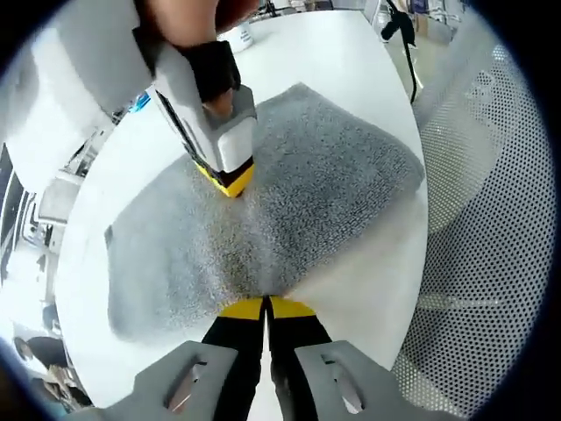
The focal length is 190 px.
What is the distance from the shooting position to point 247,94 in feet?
0.26

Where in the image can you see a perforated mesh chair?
(491, 219)

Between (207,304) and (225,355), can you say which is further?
(207,304)

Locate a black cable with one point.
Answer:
(407, 40)

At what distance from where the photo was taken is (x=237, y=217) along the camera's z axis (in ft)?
0.47

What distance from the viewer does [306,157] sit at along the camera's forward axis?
144 millimetres

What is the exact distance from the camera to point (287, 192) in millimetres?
138

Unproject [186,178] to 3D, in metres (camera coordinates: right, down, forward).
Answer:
(-0.093, -0.037, 0.182)

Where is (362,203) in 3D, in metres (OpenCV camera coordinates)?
(0.063, -0.007, 0.121)

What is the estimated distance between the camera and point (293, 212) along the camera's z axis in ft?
0.43

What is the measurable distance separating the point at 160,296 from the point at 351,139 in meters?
0.22

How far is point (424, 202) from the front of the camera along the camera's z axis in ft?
0.38

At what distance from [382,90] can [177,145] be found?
313 mm

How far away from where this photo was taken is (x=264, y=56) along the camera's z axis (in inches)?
12.74

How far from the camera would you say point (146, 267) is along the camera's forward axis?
150 mm

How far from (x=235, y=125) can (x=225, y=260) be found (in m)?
0.10

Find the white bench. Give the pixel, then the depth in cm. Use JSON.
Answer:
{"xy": [351, 70], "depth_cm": 21.1}

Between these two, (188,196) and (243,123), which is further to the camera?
(188,196)

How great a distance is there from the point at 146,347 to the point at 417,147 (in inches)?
13.81

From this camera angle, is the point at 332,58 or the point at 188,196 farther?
the point at 332,58
